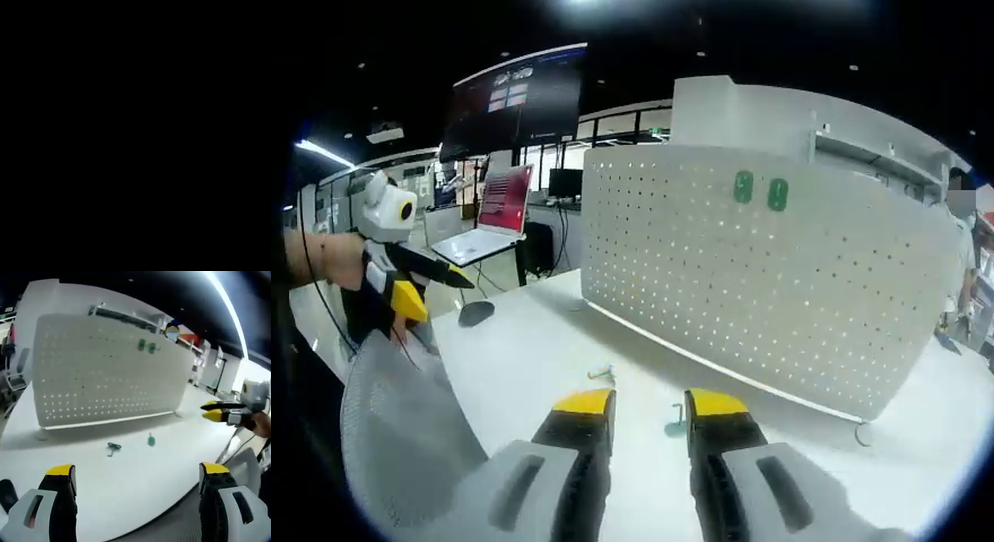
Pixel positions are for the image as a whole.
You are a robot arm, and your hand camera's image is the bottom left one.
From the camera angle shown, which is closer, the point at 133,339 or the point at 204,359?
the point at 133,339

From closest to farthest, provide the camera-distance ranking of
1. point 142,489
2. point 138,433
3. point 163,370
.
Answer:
point 142,489
point 138,433
point 163,370

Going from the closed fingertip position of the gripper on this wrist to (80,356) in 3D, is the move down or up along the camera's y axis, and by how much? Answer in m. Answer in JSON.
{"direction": "up", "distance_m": 0.197}

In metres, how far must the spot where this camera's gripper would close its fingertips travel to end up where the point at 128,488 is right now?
0.195

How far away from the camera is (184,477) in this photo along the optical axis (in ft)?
1.001

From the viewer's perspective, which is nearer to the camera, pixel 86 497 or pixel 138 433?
pixel 86 497

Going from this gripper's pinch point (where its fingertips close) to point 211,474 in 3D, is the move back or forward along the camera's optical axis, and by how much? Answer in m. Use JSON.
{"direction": "back", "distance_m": 0.048}

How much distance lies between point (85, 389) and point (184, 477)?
1.374 ft

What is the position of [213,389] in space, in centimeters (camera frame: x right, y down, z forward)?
(151.9, -34.6, 198.6)

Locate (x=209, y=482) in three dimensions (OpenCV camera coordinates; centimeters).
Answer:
(5.7, 5.8, 6.6)

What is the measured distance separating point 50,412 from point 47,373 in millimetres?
129

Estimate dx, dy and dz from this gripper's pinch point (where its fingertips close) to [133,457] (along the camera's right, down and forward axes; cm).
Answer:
(-0.6, 10.3, 22.2)

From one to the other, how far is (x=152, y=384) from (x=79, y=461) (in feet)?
1.317

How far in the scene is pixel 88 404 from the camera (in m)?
0.389

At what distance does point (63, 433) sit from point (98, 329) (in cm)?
35.1

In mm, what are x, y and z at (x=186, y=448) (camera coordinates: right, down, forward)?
(205, 168, 431)

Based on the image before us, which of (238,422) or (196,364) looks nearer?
(238,422)

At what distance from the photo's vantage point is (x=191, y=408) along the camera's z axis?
854 mm

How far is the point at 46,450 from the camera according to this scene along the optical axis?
10.58 inches

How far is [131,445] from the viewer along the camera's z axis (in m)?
0.393

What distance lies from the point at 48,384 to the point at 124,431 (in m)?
0.318

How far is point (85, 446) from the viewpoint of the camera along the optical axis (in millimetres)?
334

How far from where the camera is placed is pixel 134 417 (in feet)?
1.787

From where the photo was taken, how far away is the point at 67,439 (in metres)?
0.338

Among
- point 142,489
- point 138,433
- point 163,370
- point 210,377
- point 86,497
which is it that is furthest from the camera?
point 210,377

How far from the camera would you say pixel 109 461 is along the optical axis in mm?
312

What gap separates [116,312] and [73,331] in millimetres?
2217
